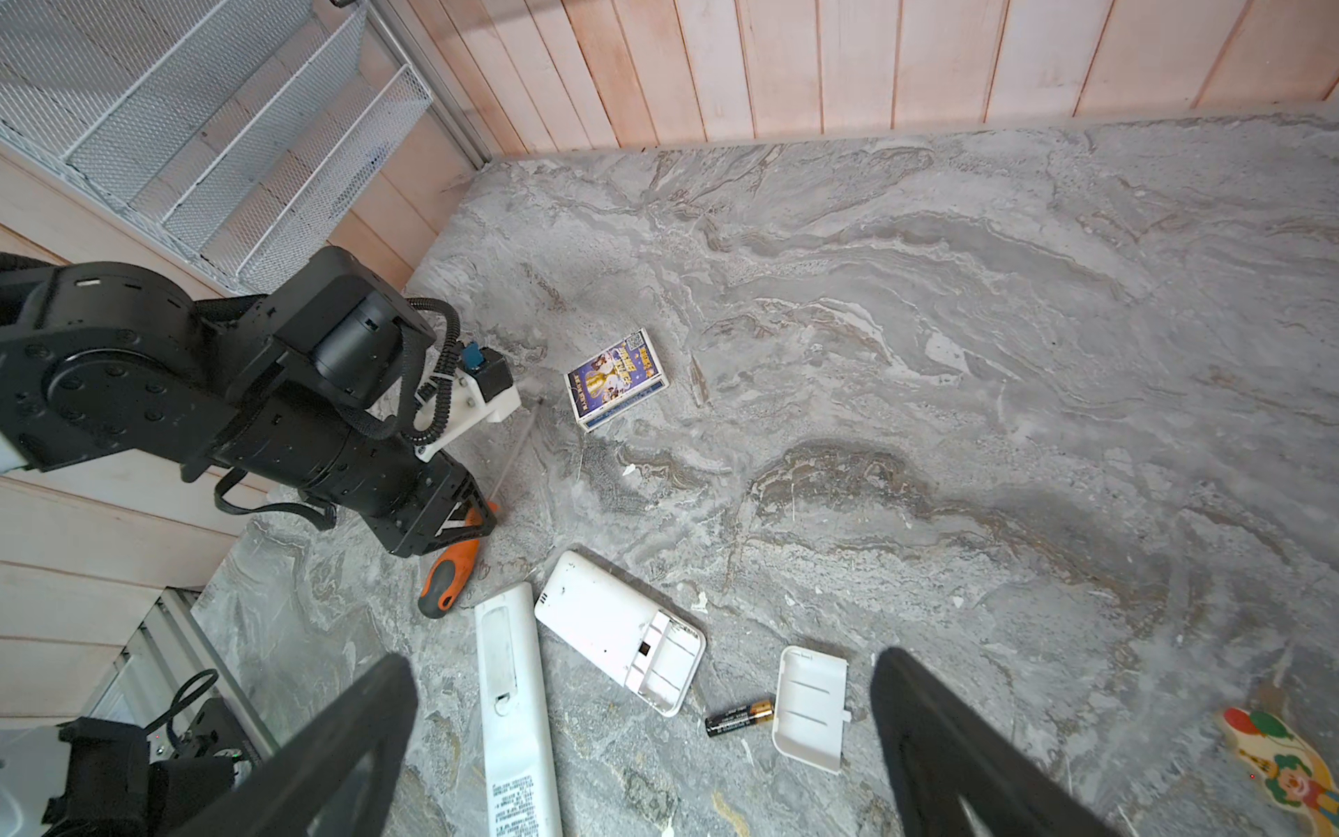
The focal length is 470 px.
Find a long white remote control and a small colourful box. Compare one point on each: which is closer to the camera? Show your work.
Long white remote control: pixel (518, 745), depth ≈ 31.7 cm
Small colourful box: pixel (621, 376), depth ≈ 42.5 cm
Compare the depths: 31.7 < 42.5
Closer to the camera: long white remote control
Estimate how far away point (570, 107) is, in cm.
64.7
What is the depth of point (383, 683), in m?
0.084
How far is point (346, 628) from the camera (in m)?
0.451
